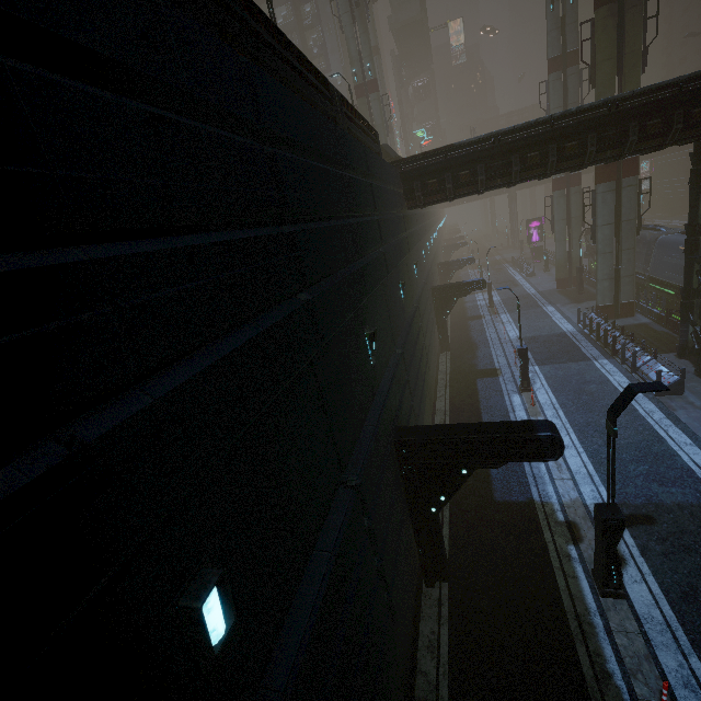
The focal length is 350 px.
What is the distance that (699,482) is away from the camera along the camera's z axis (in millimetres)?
11109

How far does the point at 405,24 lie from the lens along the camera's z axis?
179 feet

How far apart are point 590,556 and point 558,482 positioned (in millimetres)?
2942

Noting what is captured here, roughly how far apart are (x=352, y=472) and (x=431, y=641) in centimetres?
604

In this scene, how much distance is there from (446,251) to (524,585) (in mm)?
47831

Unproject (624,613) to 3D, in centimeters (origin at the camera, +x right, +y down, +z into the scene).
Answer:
(647, 621, 827)

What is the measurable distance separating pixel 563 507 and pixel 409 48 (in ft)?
261

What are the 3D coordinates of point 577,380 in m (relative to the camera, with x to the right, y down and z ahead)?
(11.86, 1.57, 18.30)

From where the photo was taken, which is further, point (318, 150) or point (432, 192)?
point (432, 192)

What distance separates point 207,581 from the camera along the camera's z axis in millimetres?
2635

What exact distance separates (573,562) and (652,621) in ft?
6.06

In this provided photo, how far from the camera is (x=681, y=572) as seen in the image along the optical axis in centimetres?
884

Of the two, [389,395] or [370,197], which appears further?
[370,197]

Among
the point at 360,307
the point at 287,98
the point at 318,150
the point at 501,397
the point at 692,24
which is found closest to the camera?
the point at 287,98

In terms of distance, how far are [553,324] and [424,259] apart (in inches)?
435

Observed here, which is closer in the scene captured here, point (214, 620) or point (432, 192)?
point (214, 620)

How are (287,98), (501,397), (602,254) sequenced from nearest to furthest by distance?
(287,98)
(501,397)
(602,254)

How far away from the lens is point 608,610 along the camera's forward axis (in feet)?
27.6

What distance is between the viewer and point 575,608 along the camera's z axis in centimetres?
862

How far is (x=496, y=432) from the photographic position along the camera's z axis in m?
7.78

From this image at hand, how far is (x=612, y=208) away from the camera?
2228 cm

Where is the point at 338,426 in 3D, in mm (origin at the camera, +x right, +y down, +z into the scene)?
(-192, 1271, 5852)

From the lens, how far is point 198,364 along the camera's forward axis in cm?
276
